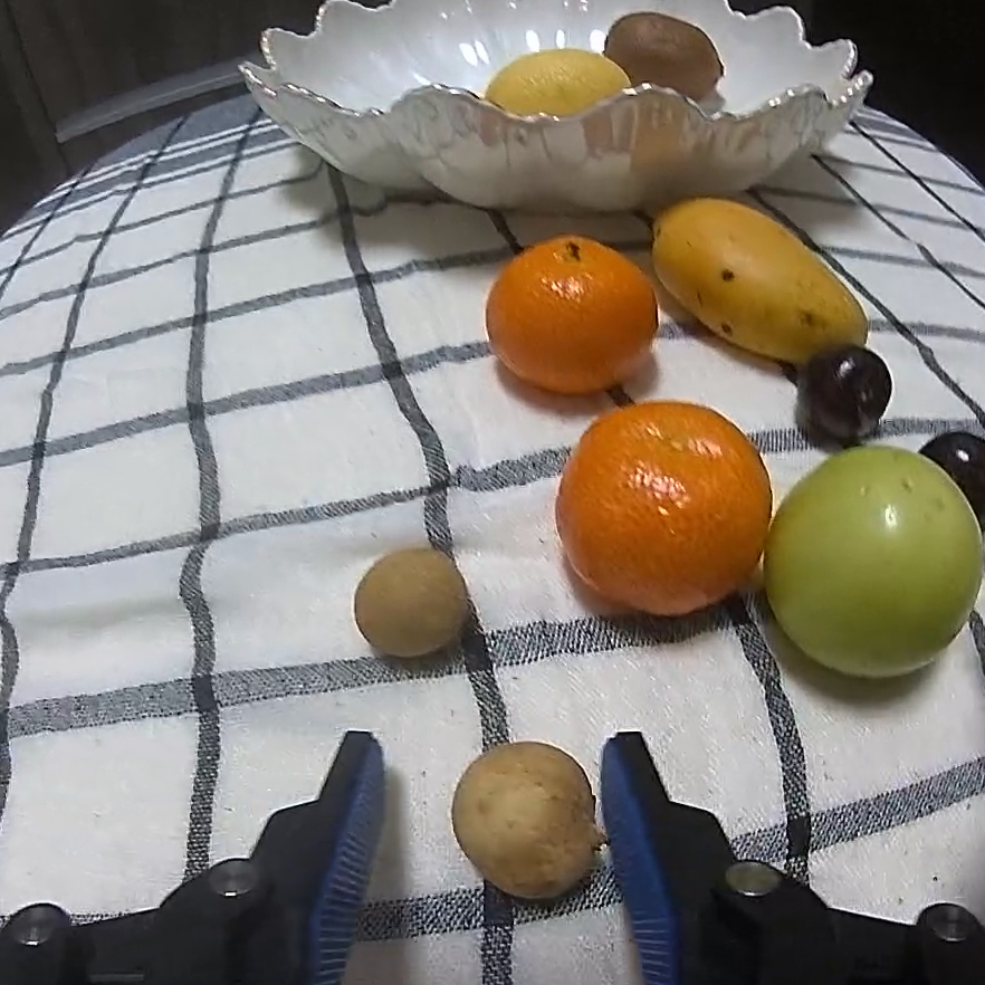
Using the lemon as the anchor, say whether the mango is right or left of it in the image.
Right.
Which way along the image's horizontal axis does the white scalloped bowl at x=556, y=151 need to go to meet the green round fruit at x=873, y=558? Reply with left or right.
Right.
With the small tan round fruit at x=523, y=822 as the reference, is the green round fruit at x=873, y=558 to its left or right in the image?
Right.
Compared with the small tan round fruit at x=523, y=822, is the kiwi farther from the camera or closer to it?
Farther.
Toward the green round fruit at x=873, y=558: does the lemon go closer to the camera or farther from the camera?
Closer.
